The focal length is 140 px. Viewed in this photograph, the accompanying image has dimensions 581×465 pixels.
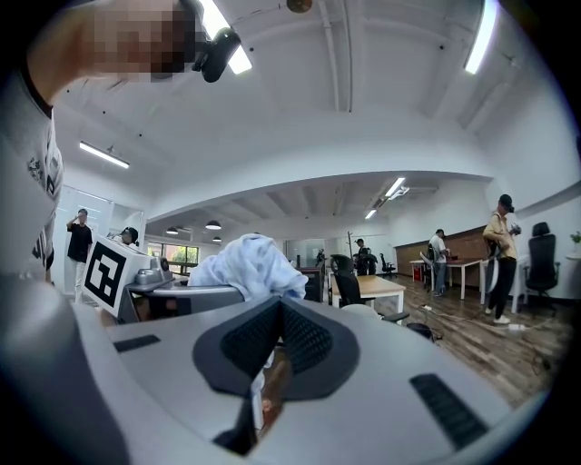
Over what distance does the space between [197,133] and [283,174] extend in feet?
7.192

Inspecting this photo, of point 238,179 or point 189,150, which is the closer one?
point 238,179

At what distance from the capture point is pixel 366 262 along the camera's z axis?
2.304m

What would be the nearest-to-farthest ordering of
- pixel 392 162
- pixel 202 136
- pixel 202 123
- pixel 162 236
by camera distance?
pixel 392 162 → pixel 202 123 → pixel 202 136 → pixel 162 236

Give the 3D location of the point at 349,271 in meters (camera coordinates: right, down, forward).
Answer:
(0.475, 0.292, 0.943)

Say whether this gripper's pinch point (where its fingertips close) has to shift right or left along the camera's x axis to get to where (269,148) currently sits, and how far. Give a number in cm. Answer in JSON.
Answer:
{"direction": "left", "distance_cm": 25.7}

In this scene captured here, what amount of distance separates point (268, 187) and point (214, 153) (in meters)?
1.588

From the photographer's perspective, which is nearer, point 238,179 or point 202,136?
point 238,179

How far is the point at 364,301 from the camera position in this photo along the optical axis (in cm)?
124.3

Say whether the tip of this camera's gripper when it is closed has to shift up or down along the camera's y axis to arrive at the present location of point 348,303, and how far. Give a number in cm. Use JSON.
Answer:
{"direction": "down", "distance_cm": 62.2}

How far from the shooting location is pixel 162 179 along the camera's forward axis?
2.979 m

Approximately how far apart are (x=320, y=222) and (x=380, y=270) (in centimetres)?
323.0

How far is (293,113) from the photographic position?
6.391 feet

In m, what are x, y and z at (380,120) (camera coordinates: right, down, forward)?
(1.461, -1.715, 1.513)

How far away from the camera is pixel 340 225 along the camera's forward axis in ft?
18.349

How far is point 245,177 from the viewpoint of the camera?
198.9 centimetres

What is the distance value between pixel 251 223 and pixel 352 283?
6.304m

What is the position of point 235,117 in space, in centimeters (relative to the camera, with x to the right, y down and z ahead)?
(-90.5, -206.2, 197.8)

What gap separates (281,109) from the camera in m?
1.881

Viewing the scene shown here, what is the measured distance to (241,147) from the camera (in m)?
2.170

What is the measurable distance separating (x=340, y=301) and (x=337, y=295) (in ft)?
0.279

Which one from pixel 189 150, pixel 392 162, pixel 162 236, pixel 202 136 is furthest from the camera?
pixel 162 236

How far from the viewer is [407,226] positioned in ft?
13.427

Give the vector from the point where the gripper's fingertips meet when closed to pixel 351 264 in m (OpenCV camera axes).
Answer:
(0.499, 0.193, 0.846)

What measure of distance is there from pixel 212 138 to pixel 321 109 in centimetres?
219.9

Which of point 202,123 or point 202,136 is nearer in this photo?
point 202,123

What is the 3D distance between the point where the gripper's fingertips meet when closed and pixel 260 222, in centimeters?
666.9
